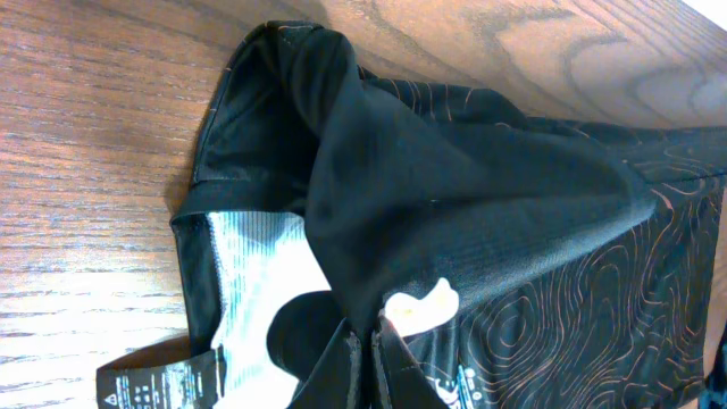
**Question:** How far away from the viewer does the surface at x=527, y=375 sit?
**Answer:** About 339 millimeters

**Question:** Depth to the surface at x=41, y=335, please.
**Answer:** About 160 millimeters

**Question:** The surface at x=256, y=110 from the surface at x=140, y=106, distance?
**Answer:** About 52 millimeters

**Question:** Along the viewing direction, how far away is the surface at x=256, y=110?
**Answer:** About 188 millimeters

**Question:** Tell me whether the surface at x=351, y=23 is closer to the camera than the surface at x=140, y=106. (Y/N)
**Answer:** N

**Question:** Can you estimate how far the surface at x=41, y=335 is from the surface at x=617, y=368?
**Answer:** About 522 millimeters

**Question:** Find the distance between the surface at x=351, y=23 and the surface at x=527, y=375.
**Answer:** About 331 millimeters

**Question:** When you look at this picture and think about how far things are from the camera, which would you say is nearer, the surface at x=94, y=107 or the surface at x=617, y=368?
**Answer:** The surface at x=94, y=107

